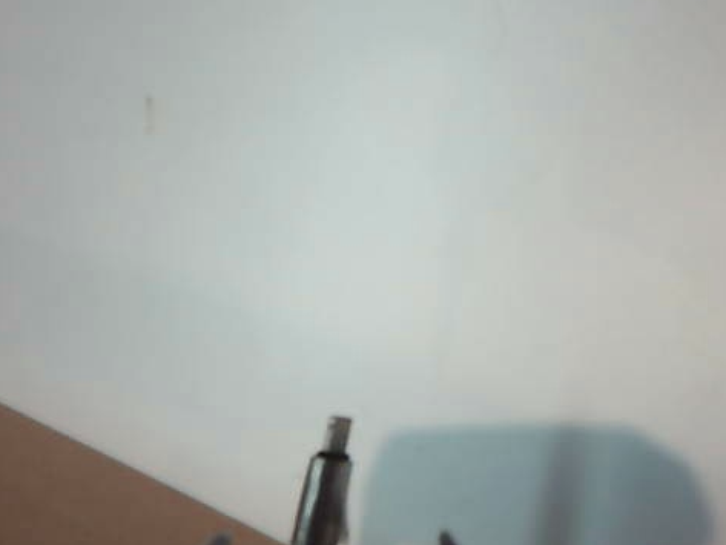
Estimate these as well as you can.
How far into the scene is the spot at pixel [548, 143], counting from the camera? Roughly is fine. -> 190 millimetres.
I want to know how far the spot at pixel [407, 192] is from the camera. Roughly is fine. -> Somewhere near 207 millimetres.
Roughly how far is the spot at pixel [361, 318] from the spot at pixel [407, 192] in the actual scene? Roughly is fine. -> Around 40 millimetres.
100 millimetres: is the spot at pixel [100, 482] farther than that from the camera? -> yep
Given the spot at pixel [470, 17] and the spot at pixel [120, 459], return the one farther from the camera. -> The more distant is the spot at pixel [120, 459].
